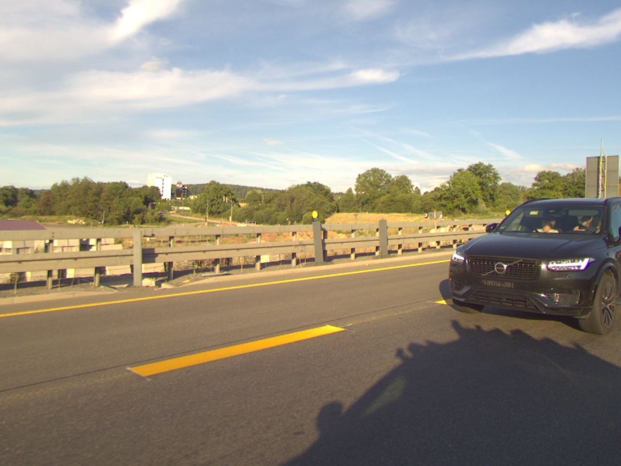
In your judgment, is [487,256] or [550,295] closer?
[550,295]

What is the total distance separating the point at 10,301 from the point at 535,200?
346 inches

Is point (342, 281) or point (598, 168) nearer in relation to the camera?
point (342, 281)

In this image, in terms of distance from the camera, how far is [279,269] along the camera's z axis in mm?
12154

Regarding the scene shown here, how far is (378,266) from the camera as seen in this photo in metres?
13.9

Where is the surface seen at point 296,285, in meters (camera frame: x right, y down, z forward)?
(-0.32, 1.03, 10.16)

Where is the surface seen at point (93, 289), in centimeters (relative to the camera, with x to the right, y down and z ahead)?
(-419, 105, 919)

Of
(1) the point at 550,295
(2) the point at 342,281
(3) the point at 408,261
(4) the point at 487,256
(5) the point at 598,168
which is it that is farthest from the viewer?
(5) the point at 598,168

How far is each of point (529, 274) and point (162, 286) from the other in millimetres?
6910

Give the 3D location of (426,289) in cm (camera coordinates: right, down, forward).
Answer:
(220, 103, 998)

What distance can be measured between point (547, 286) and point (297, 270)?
685cm

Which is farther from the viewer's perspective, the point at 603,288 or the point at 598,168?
the point at 598,168

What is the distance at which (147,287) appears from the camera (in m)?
9.64

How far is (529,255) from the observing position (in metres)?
6.78

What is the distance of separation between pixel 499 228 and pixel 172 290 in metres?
5.85

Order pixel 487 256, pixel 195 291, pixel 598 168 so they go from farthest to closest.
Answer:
1. pixel 598 168
2. pixel 195 291
3. pixel 487 256

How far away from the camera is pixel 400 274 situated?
12.2 metres

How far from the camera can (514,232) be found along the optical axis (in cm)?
753

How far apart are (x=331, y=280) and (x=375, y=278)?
1128mm

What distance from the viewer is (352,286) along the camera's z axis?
33.1 feet

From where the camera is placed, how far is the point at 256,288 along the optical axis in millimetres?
9604

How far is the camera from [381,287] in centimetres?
1006

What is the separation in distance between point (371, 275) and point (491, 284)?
4.92 metres
